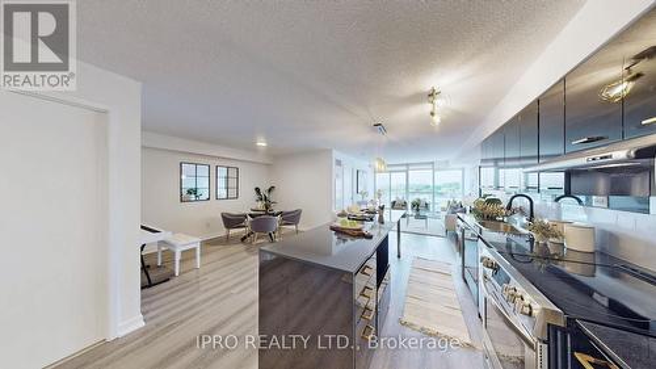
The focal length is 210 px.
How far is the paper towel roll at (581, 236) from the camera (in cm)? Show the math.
Endpoints: (564, 238), (595, 238)
Real size ≈ 22.6 cm
Size in pixels = 595 − 564 = 31 px
Depth = focal length × real size ÷ size in pixels = 210 × 22.6 ÷ 31 = 153.1 cm
